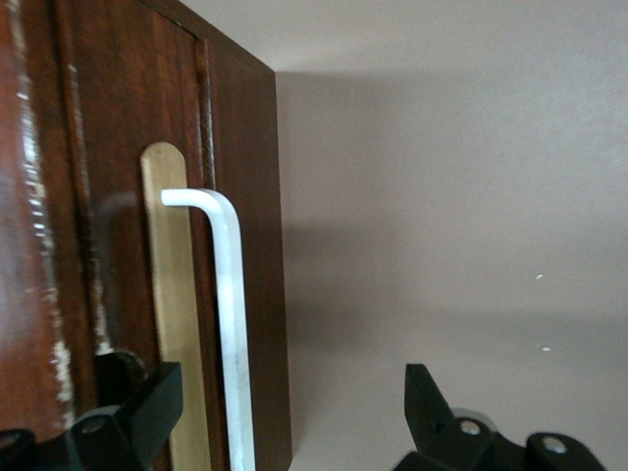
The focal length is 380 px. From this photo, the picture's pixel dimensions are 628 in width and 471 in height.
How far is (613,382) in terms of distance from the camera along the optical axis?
0.271 meters

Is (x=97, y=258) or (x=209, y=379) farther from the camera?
(x=209, y=379)

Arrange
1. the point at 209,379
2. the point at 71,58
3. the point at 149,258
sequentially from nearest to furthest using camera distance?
the point at 71,58 → the point at 149,258 → the point at 209,379

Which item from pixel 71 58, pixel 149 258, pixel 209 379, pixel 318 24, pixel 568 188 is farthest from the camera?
pixel 318 24

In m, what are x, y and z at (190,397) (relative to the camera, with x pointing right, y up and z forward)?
(-0.058, -0.073, 0.174)

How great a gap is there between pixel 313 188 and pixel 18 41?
8.58 inches

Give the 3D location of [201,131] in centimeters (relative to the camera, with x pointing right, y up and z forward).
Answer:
(-6.1, 5.7, 20.2)

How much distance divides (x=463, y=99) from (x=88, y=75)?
236 millimetres

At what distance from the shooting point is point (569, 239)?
10.46 inches

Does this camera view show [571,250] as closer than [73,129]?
No

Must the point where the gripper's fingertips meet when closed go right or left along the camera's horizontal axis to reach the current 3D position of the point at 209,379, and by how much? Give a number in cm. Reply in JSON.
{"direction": "left", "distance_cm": 4.3}

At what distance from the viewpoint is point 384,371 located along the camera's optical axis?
317 mm

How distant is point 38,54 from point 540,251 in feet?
0.980

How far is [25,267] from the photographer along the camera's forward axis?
12.1 centimetres

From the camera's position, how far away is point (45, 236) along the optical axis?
120 millimetres

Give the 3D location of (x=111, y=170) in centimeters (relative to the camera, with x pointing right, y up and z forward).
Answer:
(-7.7, 2.6, 14.2)

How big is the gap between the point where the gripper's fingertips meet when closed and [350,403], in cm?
18.8

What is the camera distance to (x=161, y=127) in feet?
0.556

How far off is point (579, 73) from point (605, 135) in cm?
4.5

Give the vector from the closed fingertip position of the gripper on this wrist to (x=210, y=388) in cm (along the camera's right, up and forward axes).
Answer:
(-4.3, -1.1, 2.4)

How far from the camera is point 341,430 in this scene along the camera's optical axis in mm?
335

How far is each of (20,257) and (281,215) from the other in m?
0.213

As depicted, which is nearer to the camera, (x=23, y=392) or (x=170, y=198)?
(x=23, y=392)

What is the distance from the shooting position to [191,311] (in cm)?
17.7

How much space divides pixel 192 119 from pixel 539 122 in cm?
22.8

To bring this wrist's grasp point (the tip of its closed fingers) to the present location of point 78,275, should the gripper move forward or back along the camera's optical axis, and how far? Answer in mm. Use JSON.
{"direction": "back", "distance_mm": 34}

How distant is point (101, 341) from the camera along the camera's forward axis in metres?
0.137
